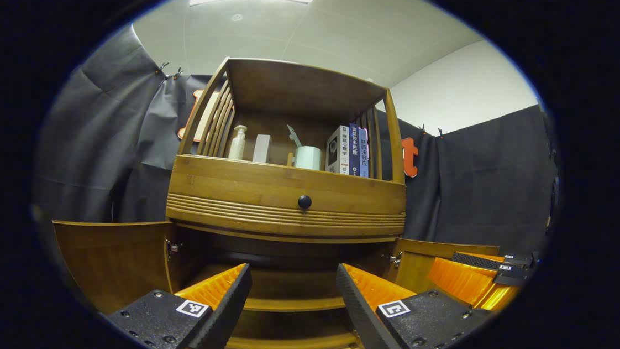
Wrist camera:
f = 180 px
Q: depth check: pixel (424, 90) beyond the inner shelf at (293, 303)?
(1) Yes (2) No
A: (1)
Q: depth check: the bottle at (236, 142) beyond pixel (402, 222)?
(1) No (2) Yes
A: (2)
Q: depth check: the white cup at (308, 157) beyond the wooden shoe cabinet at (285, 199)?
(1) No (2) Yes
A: (2)
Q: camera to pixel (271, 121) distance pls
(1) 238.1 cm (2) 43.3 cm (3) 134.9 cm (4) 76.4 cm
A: (4)
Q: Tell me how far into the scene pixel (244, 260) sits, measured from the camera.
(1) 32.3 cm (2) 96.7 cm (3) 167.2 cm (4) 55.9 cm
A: (4)
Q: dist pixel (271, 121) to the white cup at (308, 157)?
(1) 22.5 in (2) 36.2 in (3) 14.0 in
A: (3)
